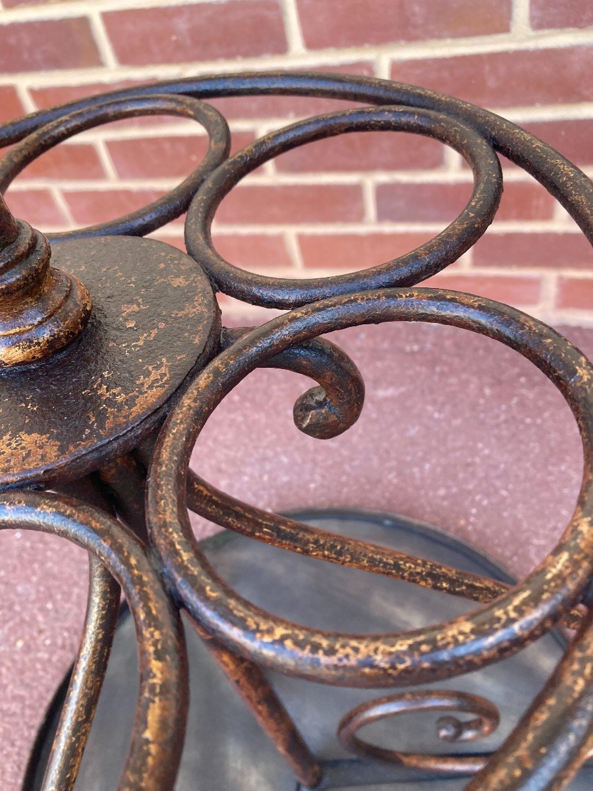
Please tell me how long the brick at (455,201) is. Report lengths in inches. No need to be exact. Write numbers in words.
eight inches
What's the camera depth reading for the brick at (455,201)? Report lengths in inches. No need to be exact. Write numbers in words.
forty-four inches
